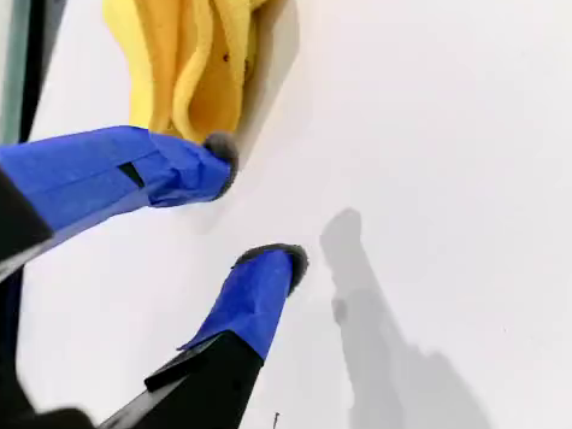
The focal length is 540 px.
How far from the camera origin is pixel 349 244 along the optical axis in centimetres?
16.1

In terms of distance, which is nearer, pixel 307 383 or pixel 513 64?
pixel 513 64

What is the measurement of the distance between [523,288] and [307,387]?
8.0cm

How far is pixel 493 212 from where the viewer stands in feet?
0.398

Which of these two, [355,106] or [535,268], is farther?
[355,106]

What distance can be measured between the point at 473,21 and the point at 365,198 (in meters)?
0.056

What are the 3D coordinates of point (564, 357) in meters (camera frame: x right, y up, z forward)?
(0.055, -0.028, 0.106)

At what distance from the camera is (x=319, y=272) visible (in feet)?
0.561

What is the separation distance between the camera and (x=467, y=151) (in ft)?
0.422

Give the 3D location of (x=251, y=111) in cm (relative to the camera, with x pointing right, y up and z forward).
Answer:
(-1.4, 4.1, 21.7)

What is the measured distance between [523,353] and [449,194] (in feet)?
0.132

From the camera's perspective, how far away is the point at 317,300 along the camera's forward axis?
0.559ft

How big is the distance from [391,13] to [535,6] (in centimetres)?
4.8

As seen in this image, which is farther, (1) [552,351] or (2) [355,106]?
(2) [355,106]

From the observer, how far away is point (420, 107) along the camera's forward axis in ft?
0.469

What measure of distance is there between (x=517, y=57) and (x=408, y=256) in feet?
0.181

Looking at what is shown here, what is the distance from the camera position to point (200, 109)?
0.208 metres

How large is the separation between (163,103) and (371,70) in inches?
3.36

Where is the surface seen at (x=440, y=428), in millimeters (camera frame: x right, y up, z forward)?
(36, -50, 128)

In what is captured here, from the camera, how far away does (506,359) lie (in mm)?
116

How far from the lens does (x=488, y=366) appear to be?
0.119 m
